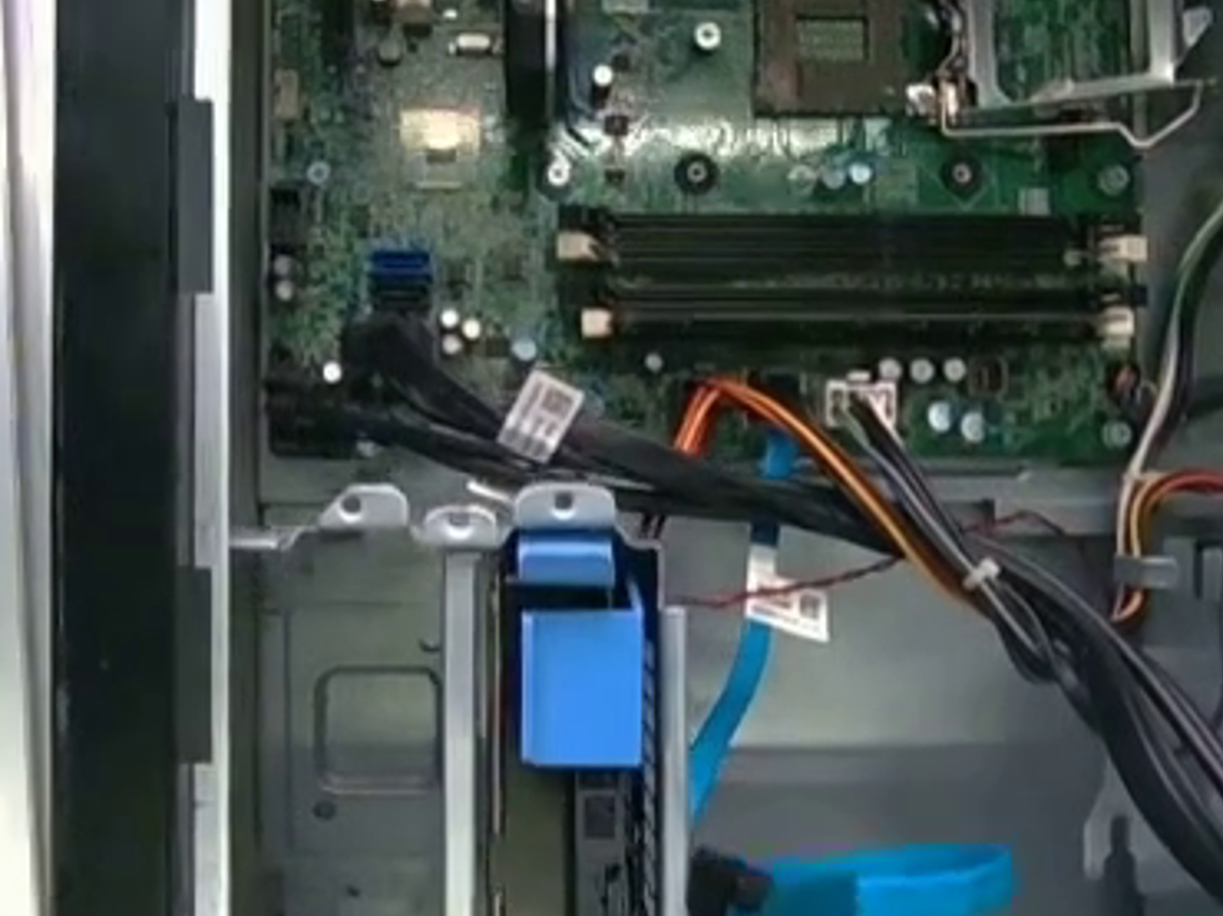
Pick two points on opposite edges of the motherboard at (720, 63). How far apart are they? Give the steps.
Real size ≈ 24.2 cm
Edges: (275, 55), (1171, 73)
Apparent size = √((1171 - 275)² + (73 - 55)²) = 896 px
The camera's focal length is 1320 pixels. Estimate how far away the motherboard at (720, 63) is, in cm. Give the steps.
Depth = focal length × real size / apparent size = 1320 × 24.2 / 896 = 35.7 cm
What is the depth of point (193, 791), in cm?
21.3
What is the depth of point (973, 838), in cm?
38.2
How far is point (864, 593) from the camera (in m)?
0.38
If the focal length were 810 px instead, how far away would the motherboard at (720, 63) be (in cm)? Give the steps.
Depth = focal length × real size / apparent size = 810 × 24.2 / 896 = 21.9 cm
